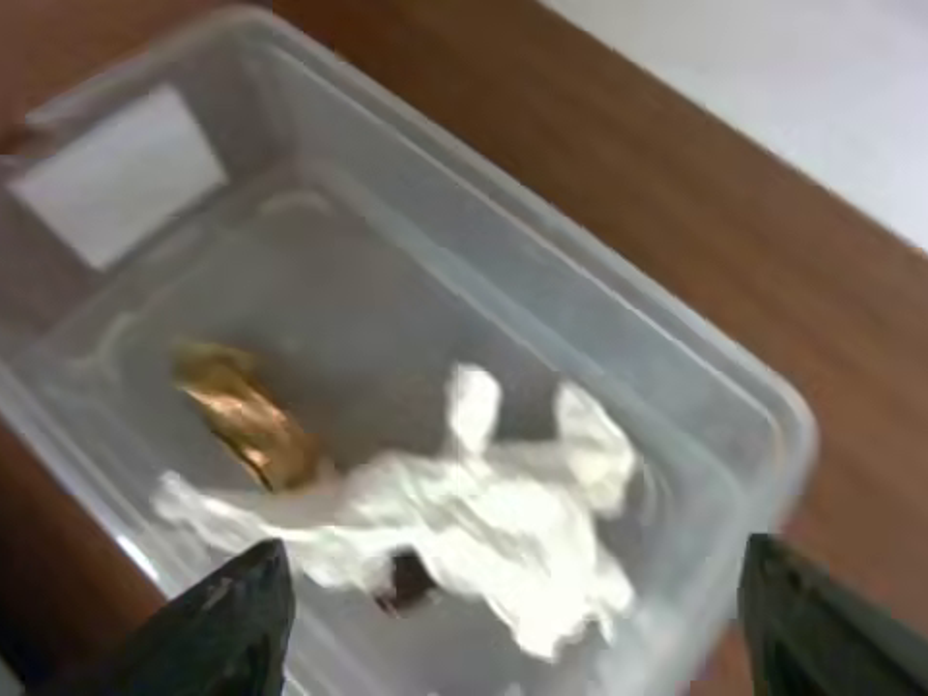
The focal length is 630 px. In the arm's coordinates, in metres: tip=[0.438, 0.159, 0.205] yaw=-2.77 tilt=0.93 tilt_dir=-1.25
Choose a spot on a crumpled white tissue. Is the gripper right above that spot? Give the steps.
Crumpled white tissue: at (490, 521)
Spot straight below the gripper: (487, 637)
Error right in the image ≈ -0.001 m
Error up in the image ≈ 0.044 m
Image right, in the arm's axes = (cos(yaw), sin(yaw)) = (cos(-2.77), sin(-2.77)) = (-0.932, -0.363)
Image up, in the arm's axes = (-sin(yaw), cos(yaw)) = (0.363, -0.932)
Move = error right · image right + error up · image up = -0.001 · (-0.932, -0.363) + 0.044 · (0.363, -0.932) = (0.017, -0.041) m
New position = tip + move = (0.438, 0.159) + (0.017, -0.041) = (0.455, 0.118) m
Length of the move = √(0.017² + (-0.041)²) = 0.044 m
Lined up (within 0.02 m)? 0.044 ≥ 0.02, so no
